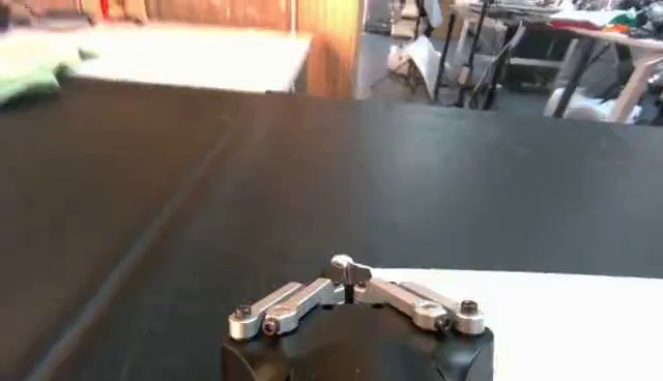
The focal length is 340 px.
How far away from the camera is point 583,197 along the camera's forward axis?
1.110 ft

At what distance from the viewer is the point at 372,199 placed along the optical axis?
0.32 meters

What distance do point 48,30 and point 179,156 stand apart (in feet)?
2.54

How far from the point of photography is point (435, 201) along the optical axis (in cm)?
32.2

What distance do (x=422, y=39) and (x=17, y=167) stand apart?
3.46 meters

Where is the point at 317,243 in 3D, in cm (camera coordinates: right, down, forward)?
(-0.9, 4.1, 26.6)

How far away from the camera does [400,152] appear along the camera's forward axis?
1.302ft

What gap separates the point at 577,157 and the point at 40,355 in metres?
0.52

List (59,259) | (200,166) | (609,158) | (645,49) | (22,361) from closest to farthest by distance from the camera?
(22,361)
(59,259)
(200,166)
(609,158)
(645,49)

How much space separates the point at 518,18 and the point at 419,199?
2.32 metres

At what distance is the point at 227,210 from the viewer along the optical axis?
0.29 metres

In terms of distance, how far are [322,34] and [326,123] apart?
0.67 meters

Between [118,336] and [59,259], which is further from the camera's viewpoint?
[59,259]

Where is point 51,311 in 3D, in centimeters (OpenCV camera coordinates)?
(-16.8, 7.3, 20.5)

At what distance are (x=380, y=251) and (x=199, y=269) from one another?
0.436ft

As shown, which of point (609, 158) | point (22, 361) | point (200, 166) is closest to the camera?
point (22, 361)

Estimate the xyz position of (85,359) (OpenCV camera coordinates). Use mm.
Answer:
(-131, 91, 182)

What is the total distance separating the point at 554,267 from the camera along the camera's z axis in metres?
0.26

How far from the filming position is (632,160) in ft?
1.35

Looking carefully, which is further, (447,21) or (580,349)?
(447,21)

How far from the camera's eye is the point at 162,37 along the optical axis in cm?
85.4

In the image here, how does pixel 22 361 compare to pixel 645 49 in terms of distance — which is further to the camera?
pixel 645 49

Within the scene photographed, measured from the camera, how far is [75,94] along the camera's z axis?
1.620ft
